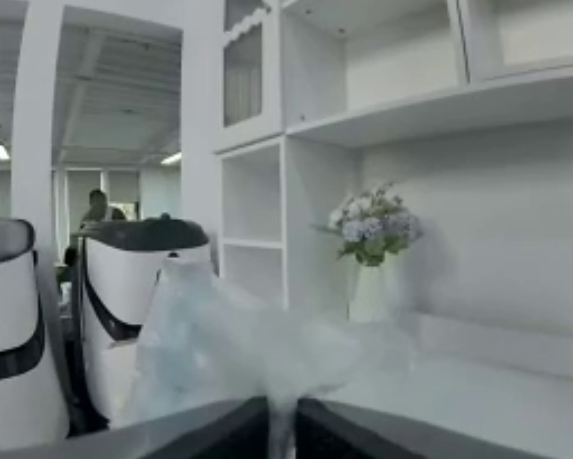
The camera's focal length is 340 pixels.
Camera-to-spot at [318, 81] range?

0.833 m.

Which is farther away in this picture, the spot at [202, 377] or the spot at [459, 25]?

The spot at [459, 25].

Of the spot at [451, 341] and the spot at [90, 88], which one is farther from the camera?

The spot at [90, 88].

